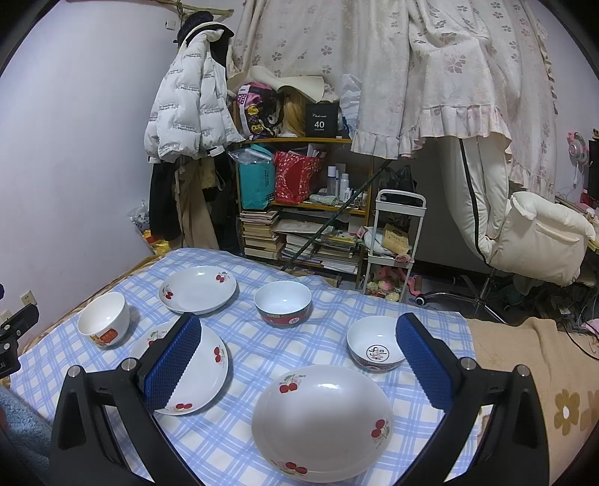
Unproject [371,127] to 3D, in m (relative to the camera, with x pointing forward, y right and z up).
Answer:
(0.797, 0.289, 0.478)

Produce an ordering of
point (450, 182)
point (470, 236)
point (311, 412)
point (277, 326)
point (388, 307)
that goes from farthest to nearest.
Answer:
point (450, 182) > point (470, 236) > point (388, 307) > point (277, 326) > point (311, 412)

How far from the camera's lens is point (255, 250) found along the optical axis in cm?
129.5

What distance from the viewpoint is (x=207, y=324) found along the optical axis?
0.411 metres

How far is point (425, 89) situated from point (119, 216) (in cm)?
155.3

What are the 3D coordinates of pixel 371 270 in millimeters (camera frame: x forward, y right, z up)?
(1158, 380, -116)

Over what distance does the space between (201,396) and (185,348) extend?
0.914 feet

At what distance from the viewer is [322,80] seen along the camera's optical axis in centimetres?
100.2

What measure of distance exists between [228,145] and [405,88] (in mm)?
842

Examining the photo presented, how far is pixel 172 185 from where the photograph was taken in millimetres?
1060

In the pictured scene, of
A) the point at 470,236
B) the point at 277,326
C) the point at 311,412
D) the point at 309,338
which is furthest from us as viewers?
the point at 470,236

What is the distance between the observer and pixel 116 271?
1083 millimetres

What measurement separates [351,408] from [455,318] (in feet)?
1.085

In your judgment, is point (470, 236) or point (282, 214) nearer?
point (470, 236)

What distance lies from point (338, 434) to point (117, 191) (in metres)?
1.455

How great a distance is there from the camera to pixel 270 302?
0.471 metres

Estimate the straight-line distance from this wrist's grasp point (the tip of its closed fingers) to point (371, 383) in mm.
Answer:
244

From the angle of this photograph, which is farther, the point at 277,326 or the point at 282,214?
the point at 282,214

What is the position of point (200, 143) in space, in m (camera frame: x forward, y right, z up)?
(0.913, -0.448, 0.477)

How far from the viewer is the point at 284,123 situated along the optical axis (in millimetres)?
1014

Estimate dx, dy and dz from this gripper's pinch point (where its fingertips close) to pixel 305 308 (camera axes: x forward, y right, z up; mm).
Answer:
(281, 11, -74)

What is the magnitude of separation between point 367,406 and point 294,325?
0.215 meters

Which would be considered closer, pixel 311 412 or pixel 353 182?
pixel 311 412

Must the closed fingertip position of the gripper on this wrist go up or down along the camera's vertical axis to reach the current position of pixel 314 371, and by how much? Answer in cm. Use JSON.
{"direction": "down", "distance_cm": 15.4}

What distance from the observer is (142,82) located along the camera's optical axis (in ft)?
2.914

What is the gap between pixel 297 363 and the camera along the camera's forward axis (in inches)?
13.68

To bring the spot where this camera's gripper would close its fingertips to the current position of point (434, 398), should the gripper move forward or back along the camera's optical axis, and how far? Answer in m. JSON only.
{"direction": "back", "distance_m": 0.069}
